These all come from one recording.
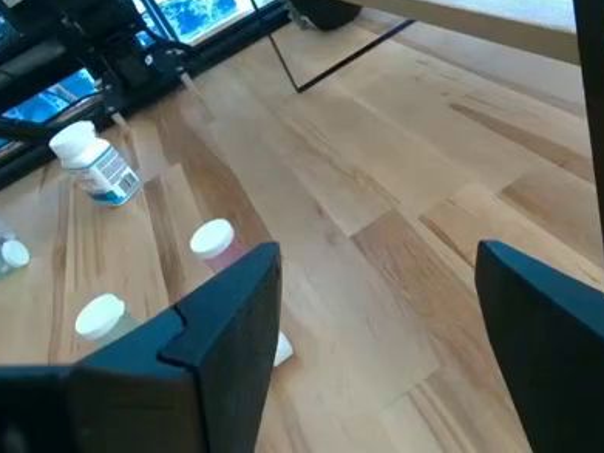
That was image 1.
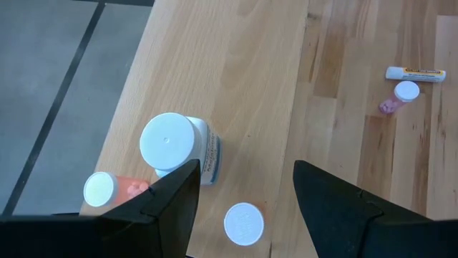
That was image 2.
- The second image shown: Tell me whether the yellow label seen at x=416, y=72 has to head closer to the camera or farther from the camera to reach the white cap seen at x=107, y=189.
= closer
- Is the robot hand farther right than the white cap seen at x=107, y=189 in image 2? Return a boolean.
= true
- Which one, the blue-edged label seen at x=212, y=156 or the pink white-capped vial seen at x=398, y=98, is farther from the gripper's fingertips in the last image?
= pink white-capped vial
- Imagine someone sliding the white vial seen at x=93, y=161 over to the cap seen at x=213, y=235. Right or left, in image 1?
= right
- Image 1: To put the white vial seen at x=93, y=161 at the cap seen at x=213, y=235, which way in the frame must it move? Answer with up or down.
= down
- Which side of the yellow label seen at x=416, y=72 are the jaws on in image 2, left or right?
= left
